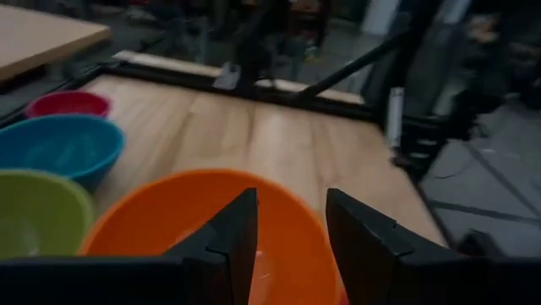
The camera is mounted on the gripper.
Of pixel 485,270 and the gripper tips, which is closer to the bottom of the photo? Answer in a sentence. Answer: Pixel 485,270 is nearer the bottom of the photo than the gripper tips.
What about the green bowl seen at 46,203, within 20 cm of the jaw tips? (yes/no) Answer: No
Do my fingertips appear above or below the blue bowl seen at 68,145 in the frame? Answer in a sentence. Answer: In the frame, the fingertips are below the blue bowl seen at 68,145.
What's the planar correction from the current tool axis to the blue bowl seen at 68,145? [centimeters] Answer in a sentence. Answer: Aligning the claw with the blue bowl seen at 68,145 in gripper coordinates takes 30.5 cm left and 6.4 cm down.
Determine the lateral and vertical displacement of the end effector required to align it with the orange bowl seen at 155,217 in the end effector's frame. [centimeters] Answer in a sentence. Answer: 13.7 cm left and 10.7 cm down should do it.
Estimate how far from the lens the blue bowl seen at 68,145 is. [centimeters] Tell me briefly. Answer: Estimated at 39.0 cm.
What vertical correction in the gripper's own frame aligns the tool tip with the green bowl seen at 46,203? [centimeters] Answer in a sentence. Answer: The TCP, moving up or down in the gripper frame to center on the green bowl seen at 46,203, needs to go 8.8 cm down.
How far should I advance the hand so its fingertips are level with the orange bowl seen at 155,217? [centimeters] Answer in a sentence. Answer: The orange bowl seen at 155,217 is 15.5 cm ahead.
